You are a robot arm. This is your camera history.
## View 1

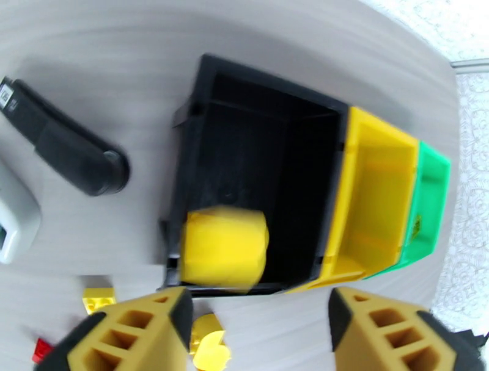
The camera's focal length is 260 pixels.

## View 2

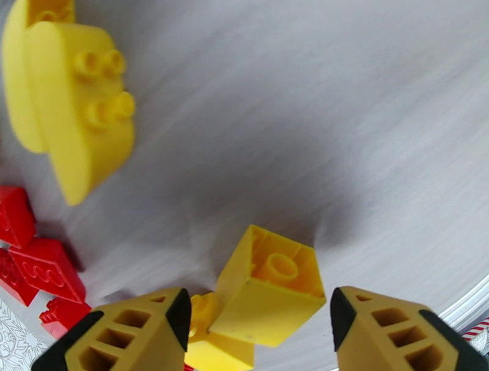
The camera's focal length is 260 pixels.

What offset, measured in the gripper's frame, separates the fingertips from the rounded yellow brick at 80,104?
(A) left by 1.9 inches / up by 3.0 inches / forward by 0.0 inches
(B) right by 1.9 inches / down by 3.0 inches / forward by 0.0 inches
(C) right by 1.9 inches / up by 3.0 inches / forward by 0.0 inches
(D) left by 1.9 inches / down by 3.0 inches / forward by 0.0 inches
(A)
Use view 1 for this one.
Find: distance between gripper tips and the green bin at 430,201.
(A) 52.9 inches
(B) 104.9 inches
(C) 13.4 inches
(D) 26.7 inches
(C)
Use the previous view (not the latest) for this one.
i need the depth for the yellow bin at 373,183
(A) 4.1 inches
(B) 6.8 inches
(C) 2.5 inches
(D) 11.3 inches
(D)
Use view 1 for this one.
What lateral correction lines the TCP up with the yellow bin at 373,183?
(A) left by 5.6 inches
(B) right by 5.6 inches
(B)
